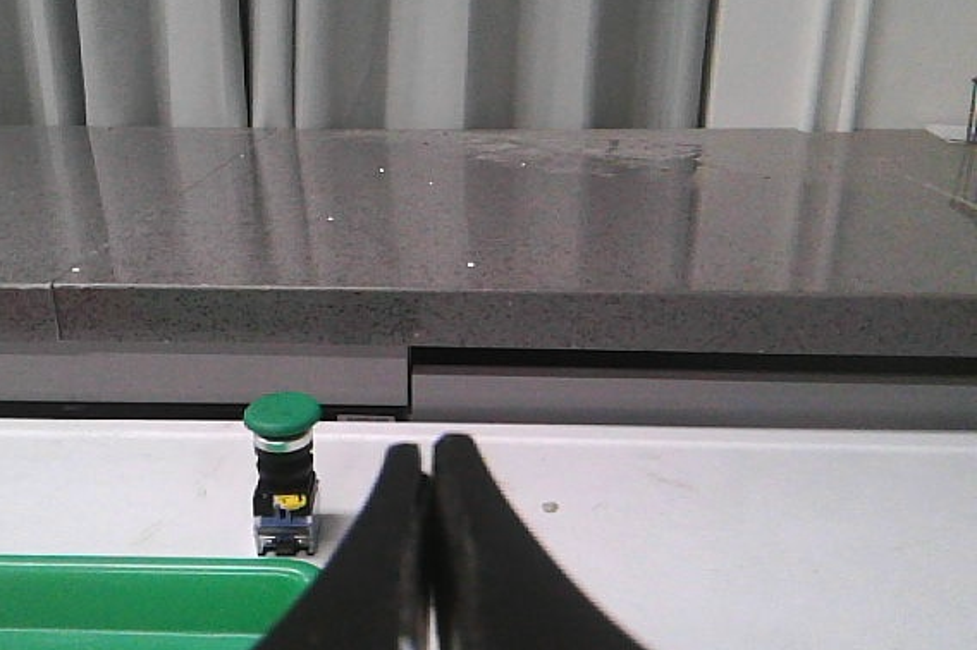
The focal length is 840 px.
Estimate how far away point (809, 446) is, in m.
0.543
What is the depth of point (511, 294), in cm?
53.2
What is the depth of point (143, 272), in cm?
56.7
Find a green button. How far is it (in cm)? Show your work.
Position in the image: (279, 413)
Opposite edges: (245, 415), (320, 415)
Apparent size = 320 − 245 = 75 px
True size ≈ 3.8 cm
Distance = focal length × true size ÷ apparent size = 840 × 3.8 ÷ 75 = 42.6 cm
